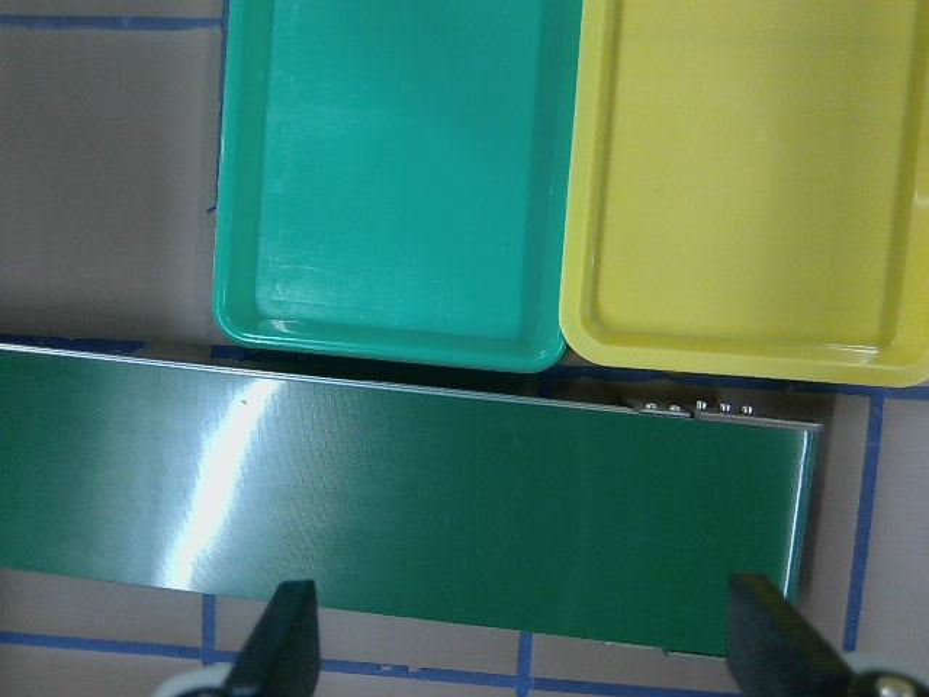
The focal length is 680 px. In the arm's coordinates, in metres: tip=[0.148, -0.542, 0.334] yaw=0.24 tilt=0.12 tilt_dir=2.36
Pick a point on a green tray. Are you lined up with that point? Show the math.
Green tray: at (398, 129)
Spot straight below the gripper: (514, 435)
Offset right in the image ≈ -0.077 m
Offset up in the image ≈ 0.211 m
Image right, in the arm's axes = (cos(yaw), sin(yaw)) = (cos(0.24), sin(0.24)) = (0.971, 0.238)
Image up, in the arm's axes = (-sin(yaw), cos(yaw)) = (-0.238, 0.971)
Move = offset right × image right + offset up × image up = -0.077 × (0.971, 0.238) + 0.211 × (-0.238, 0.971) = (-0.125, 0.187) m
Goal = tip + move = (0.148, -0.542) + (-0.125, 0.187) = (0.023, -0.355) m
Length of the move = √((-0.125)² + 0.187²) = 0.225 m
Lined up (within 0.02 m)? 0.225 ≥ 0.02, so no
